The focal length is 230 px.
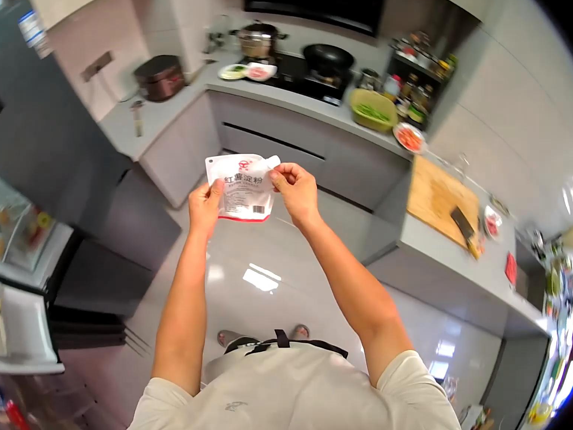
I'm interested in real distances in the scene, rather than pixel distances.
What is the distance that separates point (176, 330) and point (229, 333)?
110.7cm

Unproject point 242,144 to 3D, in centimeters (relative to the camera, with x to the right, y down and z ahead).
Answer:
(-34.2, -56.1, 174.2)

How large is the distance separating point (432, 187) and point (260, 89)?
1048 millimetres

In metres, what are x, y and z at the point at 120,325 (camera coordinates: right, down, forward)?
(-1.159, 0.793, 1.163)

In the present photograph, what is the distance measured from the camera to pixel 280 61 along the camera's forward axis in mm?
1234

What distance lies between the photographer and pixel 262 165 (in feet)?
1.442

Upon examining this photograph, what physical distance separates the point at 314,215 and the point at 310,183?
0.222ft

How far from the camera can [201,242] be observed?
44.1cm

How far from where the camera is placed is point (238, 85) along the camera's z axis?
47.95 inches

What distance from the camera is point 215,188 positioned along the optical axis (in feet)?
1.501

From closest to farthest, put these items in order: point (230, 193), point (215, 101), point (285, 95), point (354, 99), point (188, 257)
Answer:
1. point (188, 257)
2. point (230, 193)
3. point (354, 99)
4. point (285, 95)
5. point (215, 101)

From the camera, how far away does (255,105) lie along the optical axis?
129.5cm

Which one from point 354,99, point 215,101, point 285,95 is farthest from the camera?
point 215,101

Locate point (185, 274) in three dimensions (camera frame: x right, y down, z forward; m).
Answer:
(-0.189, 0.113, 0.393)

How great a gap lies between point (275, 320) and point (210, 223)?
4.150 ft

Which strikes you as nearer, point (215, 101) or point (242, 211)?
point (242, 211)

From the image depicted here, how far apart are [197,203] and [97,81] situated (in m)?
1.323

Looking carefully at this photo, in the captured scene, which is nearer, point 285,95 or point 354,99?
point 354,99

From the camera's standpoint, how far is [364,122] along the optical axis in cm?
103.8

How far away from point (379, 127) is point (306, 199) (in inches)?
33.03

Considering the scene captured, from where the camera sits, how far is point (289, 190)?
43.1 cm

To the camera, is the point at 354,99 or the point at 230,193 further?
the point at 354,99

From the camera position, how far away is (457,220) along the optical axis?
0.882 metres
